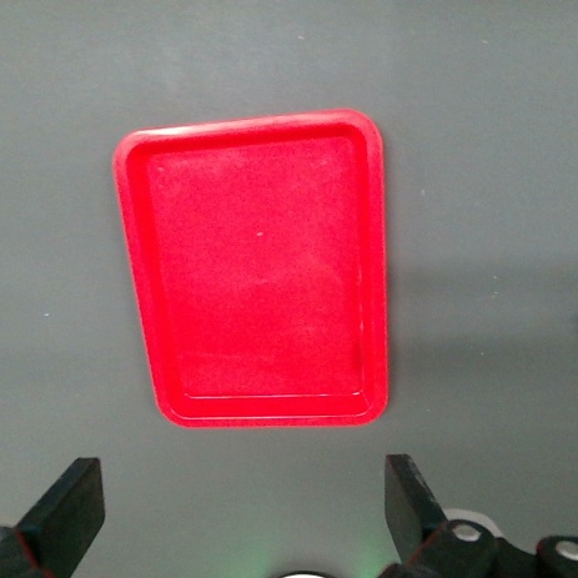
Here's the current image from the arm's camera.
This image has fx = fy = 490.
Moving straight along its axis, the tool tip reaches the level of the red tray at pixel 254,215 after 355 mm.
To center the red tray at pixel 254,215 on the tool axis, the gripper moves 13 mm to the left and 125 mm up.
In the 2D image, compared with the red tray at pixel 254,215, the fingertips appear lower.
